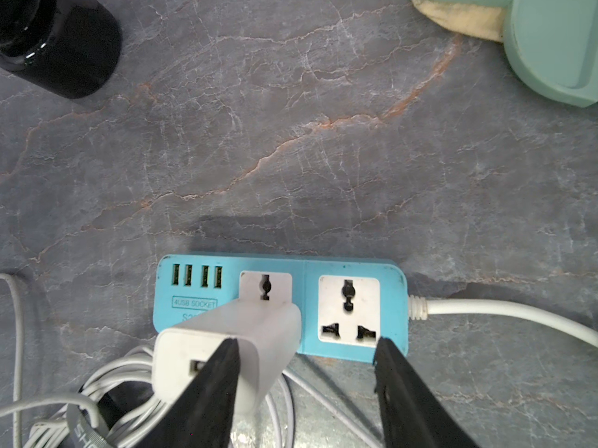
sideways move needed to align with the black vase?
The TCP must translate sideways to align with the black vase, by 20 cm left.
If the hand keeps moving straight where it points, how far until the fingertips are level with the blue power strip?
Measured along the approach axis, the fingertips are short of the blue power strip by 7 cm.
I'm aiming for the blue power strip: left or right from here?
The blue power strip is positioned to the gripper's left.
